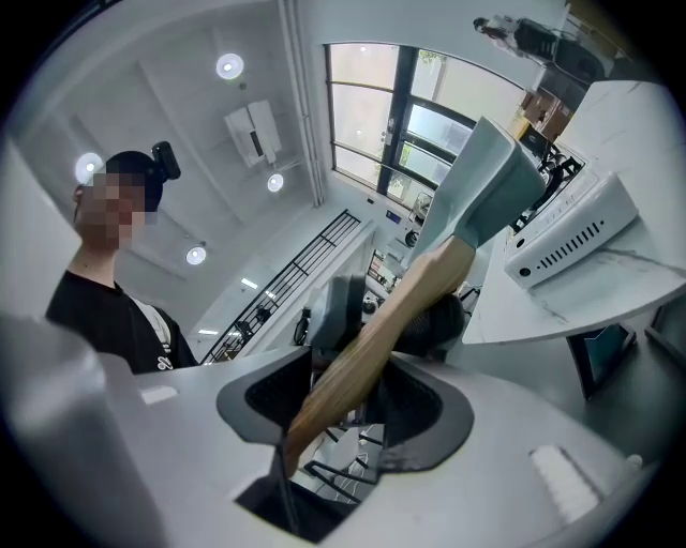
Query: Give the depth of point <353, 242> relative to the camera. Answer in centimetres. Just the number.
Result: 511
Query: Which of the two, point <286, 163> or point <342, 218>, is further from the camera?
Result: point <342, 218>
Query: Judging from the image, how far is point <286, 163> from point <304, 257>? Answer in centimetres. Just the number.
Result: 302
